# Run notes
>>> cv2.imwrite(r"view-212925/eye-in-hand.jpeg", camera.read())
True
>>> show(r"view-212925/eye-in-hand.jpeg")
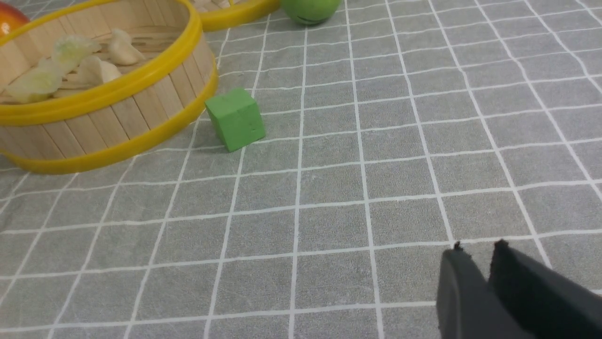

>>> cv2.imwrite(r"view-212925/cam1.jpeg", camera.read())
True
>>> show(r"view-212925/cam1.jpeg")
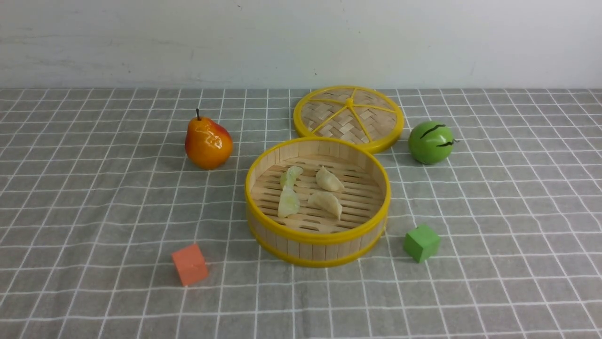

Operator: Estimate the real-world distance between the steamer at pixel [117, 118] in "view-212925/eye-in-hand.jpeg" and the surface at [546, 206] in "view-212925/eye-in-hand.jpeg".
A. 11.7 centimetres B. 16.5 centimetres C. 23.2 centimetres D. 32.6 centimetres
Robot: D. 32.6 centimetres
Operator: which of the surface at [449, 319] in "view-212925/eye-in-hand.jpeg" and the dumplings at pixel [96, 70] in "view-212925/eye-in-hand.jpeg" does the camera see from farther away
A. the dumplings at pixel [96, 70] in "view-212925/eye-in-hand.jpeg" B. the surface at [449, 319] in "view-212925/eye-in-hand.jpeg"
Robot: A. the dumplings at pixel [96, 70] in "view-212925/eye-in-hand.jpeg"
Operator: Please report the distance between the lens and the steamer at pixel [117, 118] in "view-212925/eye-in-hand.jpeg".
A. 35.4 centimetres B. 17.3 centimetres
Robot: A. 35.4 centimetres
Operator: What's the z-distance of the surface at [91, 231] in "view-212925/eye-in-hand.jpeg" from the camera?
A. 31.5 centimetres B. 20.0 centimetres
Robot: A. 31.5 centimetres
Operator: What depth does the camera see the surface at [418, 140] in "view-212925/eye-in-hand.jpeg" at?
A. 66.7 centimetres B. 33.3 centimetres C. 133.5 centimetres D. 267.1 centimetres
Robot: B. 33.3 centimetres
